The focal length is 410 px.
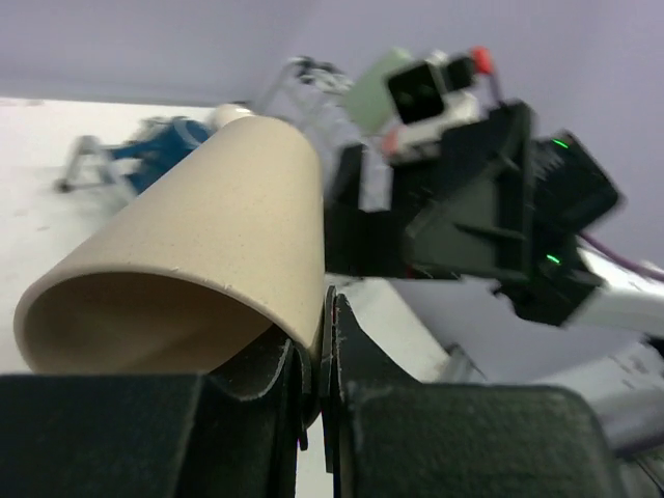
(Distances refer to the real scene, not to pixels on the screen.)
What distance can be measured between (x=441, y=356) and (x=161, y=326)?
754mm

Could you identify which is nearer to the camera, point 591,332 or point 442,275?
point 442,275

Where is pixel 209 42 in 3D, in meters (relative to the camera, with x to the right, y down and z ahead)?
(-0.231, -0.374, 0.715)

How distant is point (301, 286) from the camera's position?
0.11m

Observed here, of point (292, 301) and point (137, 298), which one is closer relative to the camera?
point (292, 301)

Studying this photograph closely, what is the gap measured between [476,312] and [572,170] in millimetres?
598

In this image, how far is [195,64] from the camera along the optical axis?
739 millimetres

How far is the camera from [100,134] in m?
0.58

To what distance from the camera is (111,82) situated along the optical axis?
647 mm

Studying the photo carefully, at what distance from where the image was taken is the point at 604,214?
11.86 inches

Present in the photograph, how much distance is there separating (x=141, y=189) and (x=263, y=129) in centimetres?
36.4

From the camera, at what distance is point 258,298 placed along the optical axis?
93 millimetres

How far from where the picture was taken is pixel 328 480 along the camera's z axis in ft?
1.61

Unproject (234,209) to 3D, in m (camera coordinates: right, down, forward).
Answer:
(-0.030, -0.012, 0.117)

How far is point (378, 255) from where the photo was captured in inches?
11.12

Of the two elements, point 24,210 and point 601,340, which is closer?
point 24,210

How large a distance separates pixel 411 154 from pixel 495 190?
79 mm

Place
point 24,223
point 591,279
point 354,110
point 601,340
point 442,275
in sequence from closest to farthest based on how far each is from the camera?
point 442,275
point 591,279
point 24,223
point 354,110
point 601,340

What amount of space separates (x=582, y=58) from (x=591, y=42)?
0.03 m

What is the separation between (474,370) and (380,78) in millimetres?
621

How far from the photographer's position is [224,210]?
11.4 cm

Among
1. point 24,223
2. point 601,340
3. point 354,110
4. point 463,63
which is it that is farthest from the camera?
point 601,340

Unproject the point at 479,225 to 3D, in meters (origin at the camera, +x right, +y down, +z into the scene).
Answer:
(0.071, -0.013, 0.203)
